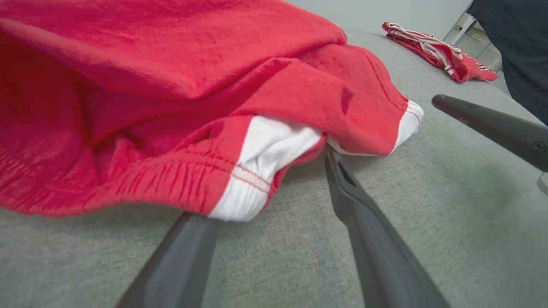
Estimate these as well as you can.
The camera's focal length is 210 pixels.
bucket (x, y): not found
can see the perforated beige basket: no
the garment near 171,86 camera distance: 9 cm
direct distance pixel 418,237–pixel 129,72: 18 cm
